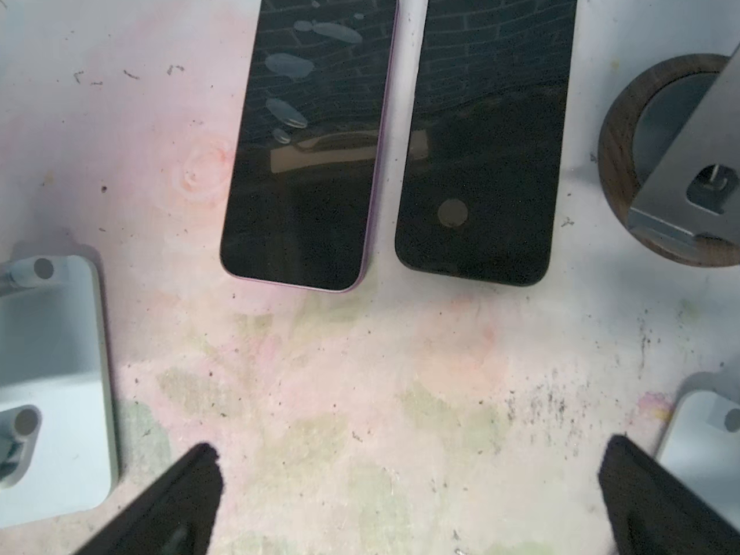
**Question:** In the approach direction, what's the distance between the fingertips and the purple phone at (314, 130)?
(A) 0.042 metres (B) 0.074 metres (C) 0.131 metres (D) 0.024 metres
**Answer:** (C)

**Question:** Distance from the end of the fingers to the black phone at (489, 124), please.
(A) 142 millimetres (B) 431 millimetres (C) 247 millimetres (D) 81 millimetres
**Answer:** (A)

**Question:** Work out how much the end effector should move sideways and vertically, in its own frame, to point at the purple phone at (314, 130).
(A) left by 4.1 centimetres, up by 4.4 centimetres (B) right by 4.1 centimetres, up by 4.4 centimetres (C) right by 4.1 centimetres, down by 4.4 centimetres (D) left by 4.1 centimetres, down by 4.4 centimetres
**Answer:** (A)

